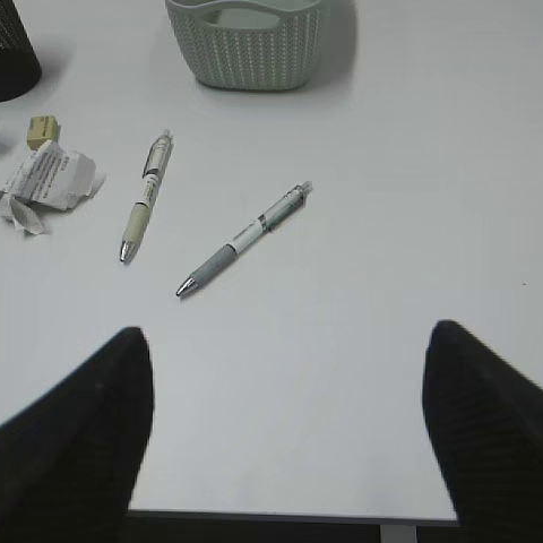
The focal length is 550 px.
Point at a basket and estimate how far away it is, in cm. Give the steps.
Pixel: (240, 44)
Edge pixels: (179, 45), (321, 45)
Size in pixels = 321 - 179 = 142 px
Actual size ≈ 12.8 cm
Depth = focal length · actual size / size in pixels = 550 · 12.8 / 142 = 49.6 cm
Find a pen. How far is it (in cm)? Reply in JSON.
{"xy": [292, 200], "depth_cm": 43.7}
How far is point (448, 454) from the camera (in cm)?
10.7
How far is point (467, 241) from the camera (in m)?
0.418
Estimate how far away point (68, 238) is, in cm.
42.6
